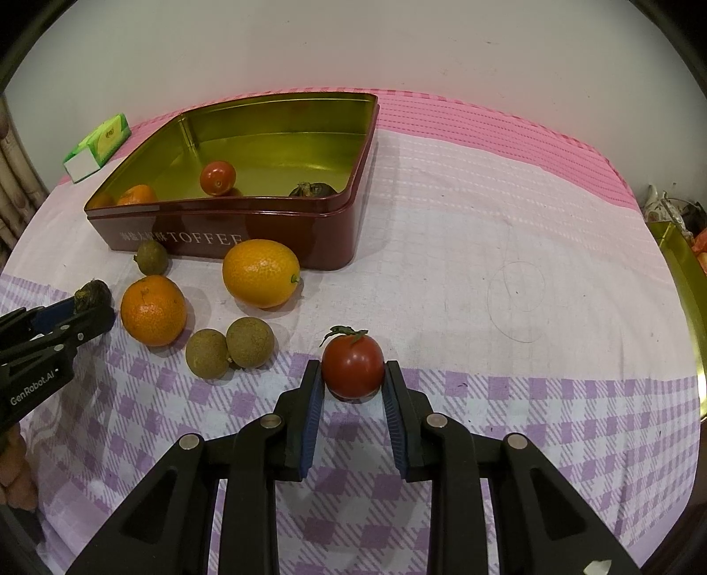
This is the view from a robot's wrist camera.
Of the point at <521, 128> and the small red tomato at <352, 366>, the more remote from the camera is the point at <521, 128>.
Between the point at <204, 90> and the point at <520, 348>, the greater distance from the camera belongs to the point at <204, 90>.
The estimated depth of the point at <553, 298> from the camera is 14.7 centimetres.
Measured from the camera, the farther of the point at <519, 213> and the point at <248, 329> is the point at <519, 213>.
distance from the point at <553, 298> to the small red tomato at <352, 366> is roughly 14.4 centimetres
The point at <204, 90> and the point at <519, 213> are 52.9 centimetres apart.
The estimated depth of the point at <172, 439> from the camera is 10.7 centimetres.
